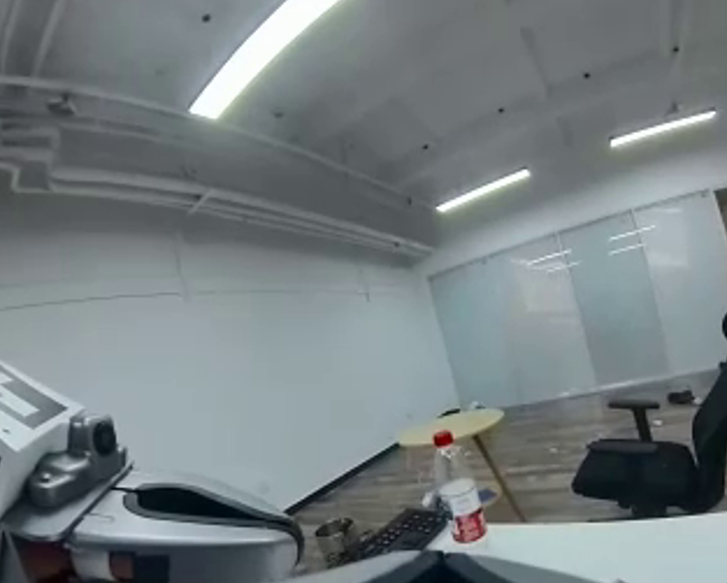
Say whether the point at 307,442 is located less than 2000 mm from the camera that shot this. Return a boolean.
false
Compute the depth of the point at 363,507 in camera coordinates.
248.6 cm or so.
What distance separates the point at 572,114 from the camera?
Approximately 377.7 cm.
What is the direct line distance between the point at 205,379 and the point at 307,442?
approx 111.2 cm
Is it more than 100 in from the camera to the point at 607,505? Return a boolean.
false
